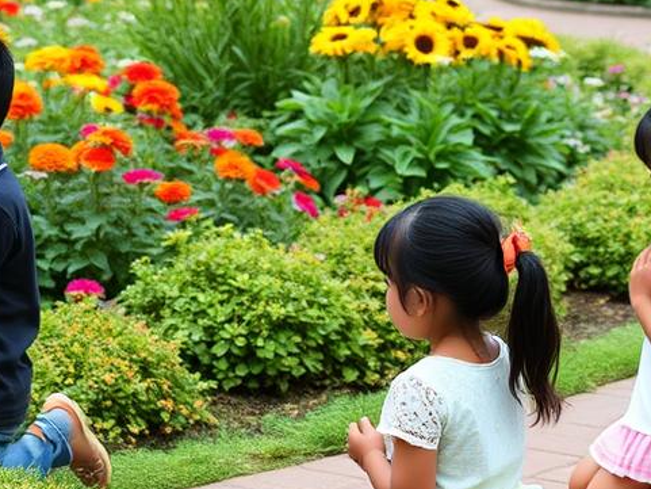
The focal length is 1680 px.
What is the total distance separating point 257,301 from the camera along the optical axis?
194 inches

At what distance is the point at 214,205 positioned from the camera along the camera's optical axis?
588cm

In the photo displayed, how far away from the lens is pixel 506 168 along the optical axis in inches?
274

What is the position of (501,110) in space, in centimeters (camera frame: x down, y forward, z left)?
(-57, 715, -74)

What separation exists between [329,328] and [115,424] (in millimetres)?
770

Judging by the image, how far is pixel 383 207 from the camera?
6.04 m

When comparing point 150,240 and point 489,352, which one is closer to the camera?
point 489,352

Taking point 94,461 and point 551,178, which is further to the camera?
point 551,178

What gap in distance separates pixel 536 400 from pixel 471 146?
371 centimetres

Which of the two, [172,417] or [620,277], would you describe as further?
[620,277]

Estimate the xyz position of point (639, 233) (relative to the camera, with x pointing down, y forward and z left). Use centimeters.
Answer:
(-4, 615, -113)

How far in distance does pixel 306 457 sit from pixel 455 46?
300 centimetres

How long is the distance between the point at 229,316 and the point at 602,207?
1.88 meters

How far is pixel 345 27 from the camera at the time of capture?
22.8ft

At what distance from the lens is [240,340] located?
4869mm

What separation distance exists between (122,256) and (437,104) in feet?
6.11

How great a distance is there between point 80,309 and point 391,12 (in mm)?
2859

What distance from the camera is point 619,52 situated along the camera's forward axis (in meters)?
9.77

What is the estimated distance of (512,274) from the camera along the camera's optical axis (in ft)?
18.1

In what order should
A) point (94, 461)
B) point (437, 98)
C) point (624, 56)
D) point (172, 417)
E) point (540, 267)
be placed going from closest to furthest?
point (540, 267)
point (94, 461)
point (172, 417)
point (437, 98)
point (624, 56)

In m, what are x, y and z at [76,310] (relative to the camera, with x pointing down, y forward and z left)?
(0.19, 4.75, 0.71)

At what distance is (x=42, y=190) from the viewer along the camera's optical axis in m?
5.53

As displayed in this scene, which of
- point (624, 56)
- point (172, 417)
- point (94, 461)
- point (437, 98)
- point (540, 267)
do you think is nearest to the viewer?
point (540, 267)
